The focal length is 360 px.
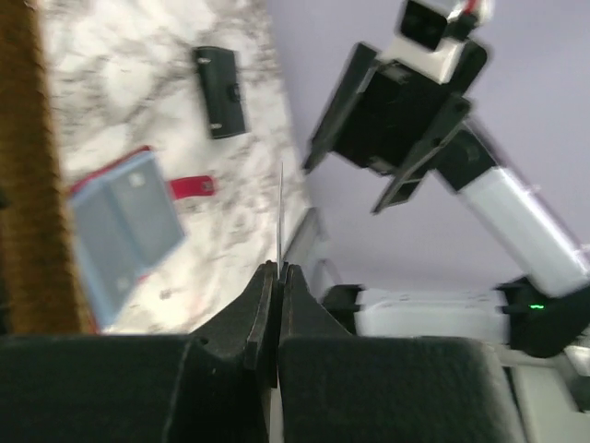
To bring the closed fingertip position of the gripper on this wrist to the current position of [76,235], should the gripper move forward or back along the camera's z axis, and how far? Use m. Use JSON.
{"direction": "forward", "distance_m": 0.087}

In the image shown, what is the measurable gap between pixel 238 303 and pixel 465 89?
0.371 m

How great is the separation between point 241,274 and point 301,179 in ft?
1.024

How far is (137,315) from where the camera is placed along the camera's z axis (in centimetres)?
32.2

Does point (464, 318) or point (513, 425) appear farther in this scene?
point (464, 318)

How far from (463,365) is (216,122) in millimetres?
436

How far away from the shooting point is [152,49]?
34.4 cm

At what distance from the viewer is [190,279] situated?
39.4cm

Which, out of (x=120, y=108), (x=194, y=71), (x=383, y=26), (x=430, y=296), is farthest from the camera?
(x=383, y=26)

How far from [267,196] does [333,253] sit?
0.350m

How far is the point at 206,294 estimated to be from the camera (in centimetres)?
42.4

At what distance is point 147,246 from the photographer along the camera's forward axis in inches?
12.43

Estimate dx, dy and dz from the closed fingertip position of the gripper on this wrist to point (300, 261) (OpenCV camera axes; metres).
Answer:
(0.012, 0.052, 0.574)

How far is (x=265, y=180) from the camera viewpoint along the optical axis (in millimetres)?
587

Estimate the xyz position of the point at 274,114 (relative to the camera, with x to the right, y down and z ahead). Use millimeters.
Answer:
(-41, -191, 621)

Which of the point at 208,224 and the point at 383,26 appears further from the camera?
the point at 383,26

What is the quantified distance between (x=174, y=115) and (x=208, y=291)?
7.85 inches

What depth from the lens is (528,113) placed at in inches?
23.84

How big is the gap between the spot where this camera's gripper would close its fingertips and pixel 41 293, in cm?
16.8

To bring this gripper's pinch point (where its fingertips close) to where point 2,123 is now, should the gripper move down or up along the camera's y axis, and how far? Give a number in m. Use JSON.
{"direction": "up", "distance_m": 0.079}

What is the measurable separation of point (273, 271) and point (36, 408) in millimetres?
101

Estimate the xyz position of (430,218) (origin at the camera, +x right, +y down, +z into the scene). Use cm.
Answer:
(28.5, -1.7, 77.4)

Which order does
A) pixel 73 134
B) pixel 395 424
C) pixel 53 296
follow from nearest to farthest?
1. pixel 395 424
2. pixel 53 296
3. pixel 73 134

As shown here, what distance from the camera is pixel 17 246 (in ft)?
0.716

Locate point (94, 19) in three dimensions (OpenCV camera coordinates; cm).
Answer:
(-16.2, -16.4, 28.4)

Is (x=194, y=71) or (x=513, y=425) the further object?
(x=194, y=71)

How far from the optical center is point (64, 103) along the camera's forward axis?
0.849ft
